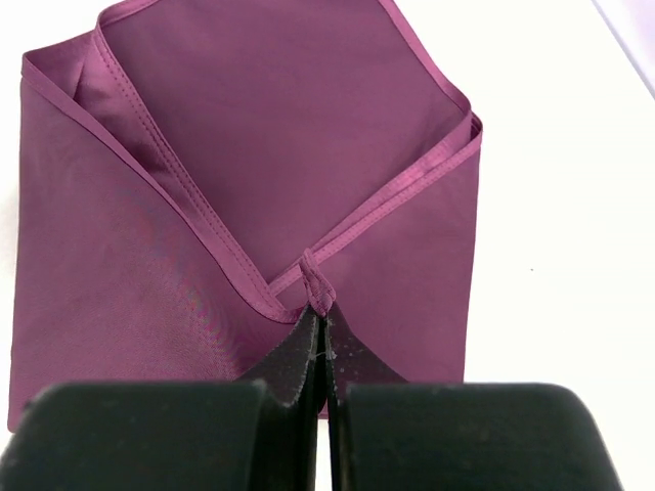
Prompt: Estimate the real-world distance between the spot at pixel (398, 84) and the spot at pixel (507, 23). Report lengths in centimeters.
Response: 12.3

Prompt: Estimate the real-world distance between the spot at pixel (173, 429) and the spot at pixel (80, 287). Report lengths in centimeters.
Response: 19.7

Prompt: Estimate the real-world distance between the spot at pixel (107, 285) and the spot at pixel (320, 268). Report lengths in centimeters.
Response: 11.8

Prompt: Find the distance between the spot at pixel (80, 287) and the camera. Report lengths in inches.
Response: 7.7

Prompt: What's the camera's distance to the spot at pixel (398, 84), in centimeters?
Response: 28.1

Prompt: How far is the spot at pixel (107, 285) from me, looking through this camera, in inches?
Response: 7.7

